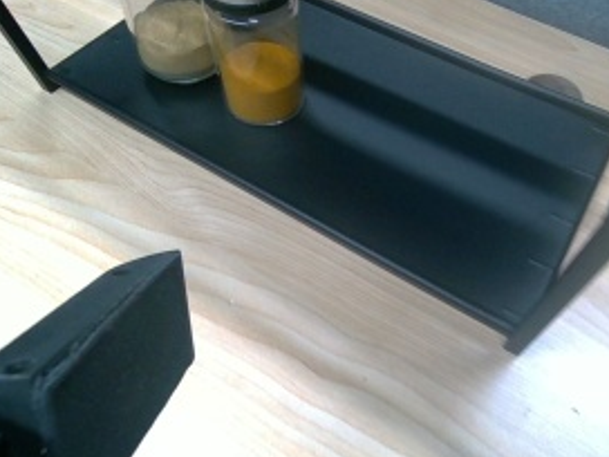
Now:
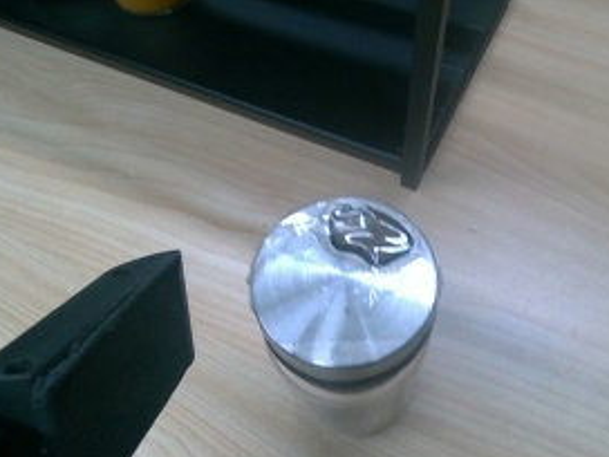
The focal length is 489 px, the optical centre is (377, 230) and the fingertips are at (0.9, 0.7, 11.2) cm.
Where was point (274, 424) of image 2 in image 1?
out of view
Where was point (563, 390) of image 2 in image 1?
out of view
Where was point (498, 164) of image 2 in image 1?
[603, 334]
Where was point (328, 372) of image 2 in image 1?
out of view
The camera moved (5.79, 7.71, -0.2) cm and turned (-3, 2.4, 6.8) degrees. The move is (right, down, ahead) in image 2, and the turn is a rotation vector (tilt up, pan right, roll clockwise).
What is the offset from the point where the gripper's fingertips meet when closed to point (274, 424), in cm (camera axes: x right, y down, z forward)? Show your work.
Same point in image 1: out of view, so can't triangulate
Estimated depth ~ 23.7 cm
Right of the camera = (x - centre x) * depth / focal length = (274 - 377) * 23.7 / 489 = -5.0 cm
Down from the camera = (y - centre y) * depth / focal length = (424 - 230) * 23.7 / 489 = 9.4 cm
From the fingertips = (right, down, depth) - fingertips = (-5.0, 9.4, 23.7) - (0.9, 0.7, 11.2) = (-5.9, 8.7, 12.5) cm
Between the fingers? no
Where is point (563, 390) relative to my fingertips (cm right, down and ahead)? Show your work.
Same point in image 1: out of view, so can't triangulate
Estimated depth ~ 24.4 cm
Right of the camera = (x - centre x) * depth / focal length = (563 - 377) * 24.4 / 489 = 9.3 cm
Down from the camera = (y - centre y) * depth / focal length = (390 - 230) * 24.4 / 489 = 8.0 cm
From the fingertips = (right, down, depth) - fingertips = (9.3, 8.0, 24.4) - (0.9, 0.7, 11.2) = (8.4, 7.3, 13.2) cm
Between the fingers? no
